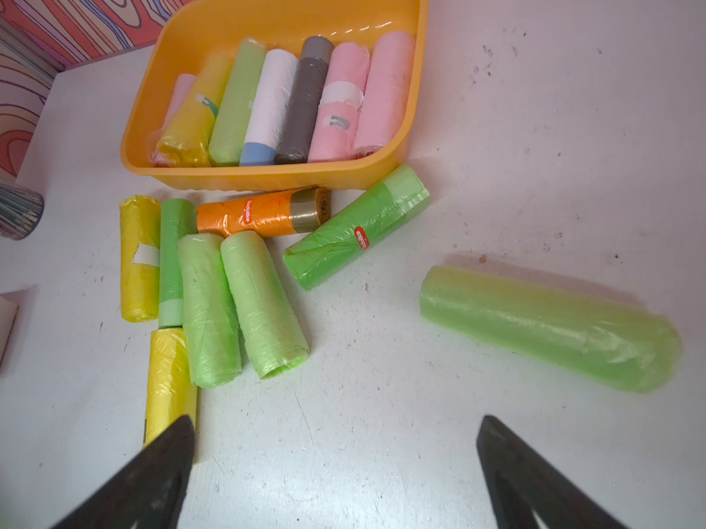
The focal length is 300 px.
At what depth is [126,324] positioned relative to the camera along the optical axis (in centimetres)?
36.8

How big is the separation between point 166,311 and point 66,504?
246mm

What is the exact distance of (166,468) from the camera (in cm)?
7.6

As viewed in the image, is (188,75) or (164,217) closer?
(164,217)

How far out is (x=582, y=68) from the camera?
310mm

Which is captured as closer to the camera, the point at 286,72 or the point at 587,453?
the point at 587,453

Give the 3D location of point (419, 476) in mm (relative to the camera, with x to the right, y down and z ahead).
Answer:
(55, 164, 250)

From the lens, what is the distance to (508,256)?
0.917 ft

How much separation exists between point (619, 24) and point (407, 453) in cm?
43.8

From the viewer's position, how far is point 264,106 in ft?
1.136

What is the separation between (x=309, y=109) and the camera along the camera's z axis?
1.091ft

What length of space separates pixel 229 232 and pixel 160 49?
28.5 cm

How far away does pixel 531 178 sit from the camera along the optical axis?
0.961 ft

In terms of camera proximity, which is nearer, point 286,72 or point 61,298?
point 286,72

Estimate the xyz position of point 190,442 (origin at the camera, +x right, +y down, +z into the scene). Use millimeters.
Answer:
(-51, 52, 89)

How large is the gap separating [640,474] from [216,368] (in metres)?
0.338

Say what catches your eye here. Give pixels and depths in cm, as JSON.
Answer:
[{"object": "orange-yellow storage box", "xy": [245, 180], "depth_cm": 31.2}]

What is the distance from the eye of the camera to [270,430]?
0.289m
